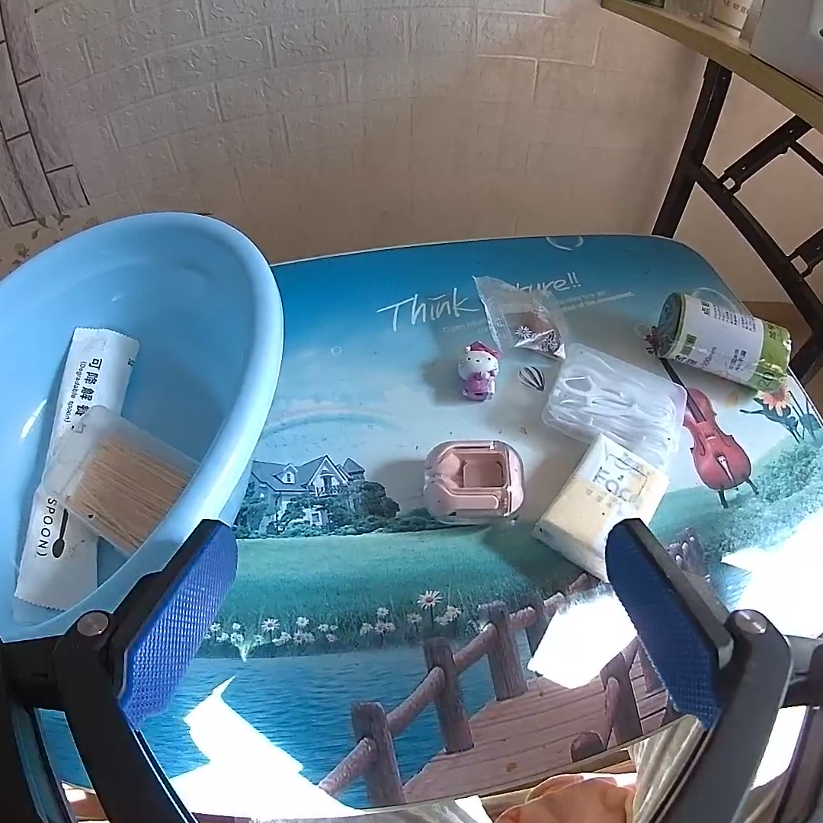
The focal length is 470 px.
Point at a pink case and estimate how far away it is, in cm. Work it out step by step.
Pixel: (474, 482)
Edge pixels: (423, 481), (522, 479)
Span in the image = sqrt((522 - 423)^2 + (481 - 479)^2) = 99 px
True span ≈ 4.8 cm
Depth = focal length * true span / span in the image = 470 * 4.8 / 99 = 22.8 cm
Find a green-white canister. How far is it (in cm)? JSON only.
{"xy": [722, 339], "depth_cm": 25.8}
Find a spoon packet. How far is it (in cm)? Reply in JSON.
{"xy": [94, 377], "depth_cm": 24.9}
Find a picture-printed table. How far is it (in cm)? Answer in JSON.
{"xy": [345, 560], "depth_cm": 21.8}
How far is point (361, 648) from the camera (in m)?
0.191
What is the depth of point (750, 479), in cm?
24.0
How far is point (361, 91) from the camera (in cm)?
60.7
